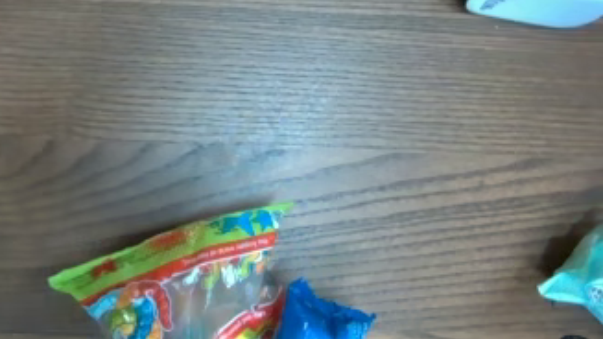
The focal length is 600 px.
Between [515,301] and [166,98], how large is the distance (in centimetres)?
27.4

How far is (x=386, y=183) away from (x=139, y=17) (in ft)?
0.644

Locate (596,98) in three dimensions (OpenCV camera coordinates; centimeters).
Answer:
(20.5, -5.0, 45.0)

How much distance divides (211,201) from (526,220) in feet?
0.717

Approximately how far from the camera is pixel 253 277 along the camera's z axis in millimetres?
348

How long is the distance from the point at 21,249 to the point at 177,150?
0.116 meters

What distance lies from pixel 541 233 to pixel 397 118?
130 mm

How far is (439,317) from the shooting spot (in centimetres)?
42.1

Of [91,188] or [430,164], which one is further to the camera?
[430,164]

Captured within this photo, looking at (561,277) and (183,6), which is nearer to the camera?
(183,6)

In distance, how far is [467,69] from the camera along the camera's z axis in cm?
42.7

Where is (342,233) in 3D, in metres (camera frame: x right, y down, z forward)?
(0.025, 0.042, 0.405)

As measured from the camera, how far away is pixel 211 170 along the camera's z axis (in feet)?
1.263

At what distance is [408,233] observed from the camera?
0.416 metres

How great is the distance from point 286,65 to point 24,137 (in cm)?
17.5

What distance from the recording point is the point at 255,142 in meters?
0.392

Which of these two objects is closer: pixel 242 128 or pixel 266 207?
pixel 266 207

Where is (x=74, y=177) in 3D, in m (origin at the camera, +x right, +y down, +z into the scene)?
(-0.144, 0.005, 0.364)

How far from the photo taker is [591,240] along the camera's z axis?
0.419 metres

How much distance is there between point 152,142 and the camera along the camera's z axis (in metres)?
0.376

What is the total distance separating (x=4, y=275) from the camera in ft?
1.160
